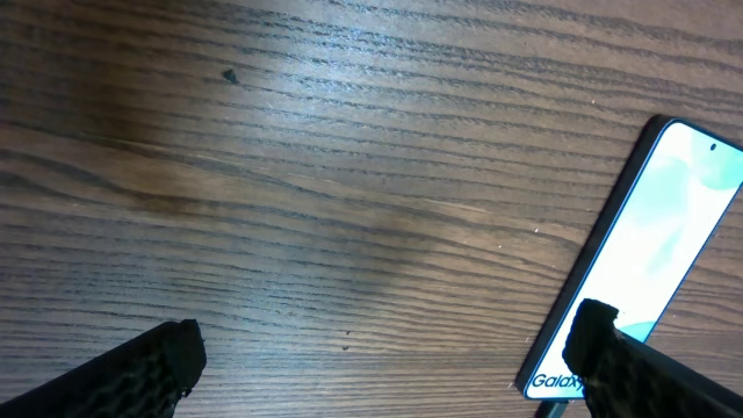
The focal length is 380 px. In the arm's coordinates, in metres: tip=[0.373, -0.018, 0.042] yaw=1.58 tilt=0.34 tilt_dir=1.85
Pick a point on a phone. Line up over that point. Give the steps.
Phone: at (679, 181)
Going straight down, the gripper lands at: (326, 254)
Gap right in the picture ≈ 0.167 m
Gap up in the picture ≈ 0.016 m
Picture right, in the arm's axes = (cos(yaw), sin(yaw)) = (cos(1.58), sin(1.58)) = (-0.009, 1.000)
Picture up, in the arm's axes = (-sin(yaw), cos(yaw)) = (-1.000, -0.009)
Move = gap right × picture right + gap up × picture up = 0.167 × (-0.009, 1.000) + 0.016 × (-1.000, -0.009) = (-0.018, 0.167) m
Target = tip + move = (0.373, -0.018) + (-0.018, 0.167) = (0.355, 0.149) m
Distance to move = √((-0.018)² + 0.167²) = 0.168 m
Already lined up (within 0.02 m)? 0.168 ≥ 0.02, so no
